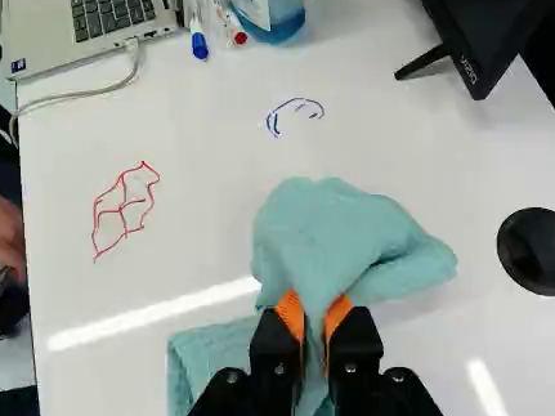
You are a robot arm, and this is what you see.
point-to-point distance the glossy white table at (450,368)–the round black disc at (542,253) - 149 mm
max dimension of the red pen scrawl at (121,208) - 99 mm
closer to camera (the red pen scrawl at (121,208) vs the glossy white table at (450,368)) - the glossy white table
